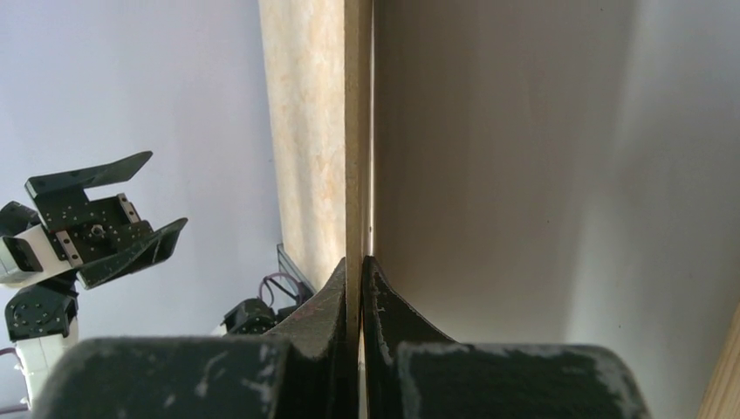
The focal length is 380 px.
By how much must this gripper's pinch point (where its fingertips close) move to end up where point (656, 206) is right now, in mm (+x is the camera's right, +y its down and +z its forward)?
(131, -23, 16)

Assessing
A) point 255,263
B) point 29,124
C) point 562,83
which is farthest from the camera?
point 255,263

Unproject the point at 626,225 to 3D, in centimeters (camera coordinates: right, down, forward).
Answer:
(12.2, 0.6, 17.8)

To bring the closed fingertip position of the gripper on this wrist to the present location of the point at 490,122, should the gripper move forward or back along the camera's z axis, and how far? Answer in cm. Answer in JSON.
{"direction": "forward", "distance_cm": 8.9}

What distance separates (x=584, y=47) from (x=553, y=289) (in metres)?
0.13

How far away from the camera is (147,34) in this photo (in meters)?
0.74

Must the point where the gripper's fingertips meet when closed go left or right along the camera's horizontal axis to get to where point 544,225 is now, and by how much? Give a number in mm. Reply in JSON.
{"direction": "right", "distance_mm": 104}

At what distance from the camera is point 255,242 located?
0.92m

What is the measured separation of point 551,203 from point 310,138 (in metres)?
0.43

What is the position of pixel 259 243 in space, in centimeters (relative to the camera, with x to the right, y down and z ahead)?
(-27.2, 7.8, 92.8)

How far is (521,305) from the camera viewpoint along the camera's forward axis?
23.9 centimetres

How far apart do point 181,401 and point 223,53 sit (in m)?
0.90

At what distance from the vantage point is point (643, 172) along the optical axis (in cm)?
16.8

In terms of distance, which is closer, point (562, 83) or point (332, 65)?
point (562, 83)

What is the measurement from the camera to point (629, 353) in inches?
7.20

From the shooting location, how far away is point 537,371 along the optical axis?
3.2 cm

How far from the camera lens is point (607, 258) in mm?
188

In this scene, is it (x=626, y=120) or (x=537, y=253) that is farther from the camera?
(x=537, y=253)

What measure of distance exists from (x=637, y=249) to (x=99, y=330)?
98.9 centimetres

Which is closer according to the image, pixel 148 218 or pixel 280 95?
pixel 280 95

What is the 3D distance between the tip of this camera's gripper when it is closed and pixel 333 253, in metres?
0.42

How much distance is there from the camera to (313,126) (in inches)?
21.93

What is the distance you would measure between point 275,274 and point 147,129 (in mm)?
421

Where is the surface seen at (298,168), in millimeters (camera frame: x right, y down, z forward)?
(-126, -76, 667)

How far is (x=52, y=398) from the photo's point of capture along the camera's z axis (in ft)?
0.10

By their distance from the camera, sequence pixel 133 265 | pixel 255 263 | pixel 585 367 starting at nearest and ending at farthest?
pixel 585 367 < pixel 133 265 < pixel 255 263

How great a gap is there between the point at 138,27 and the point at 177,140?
22.3 centimetres
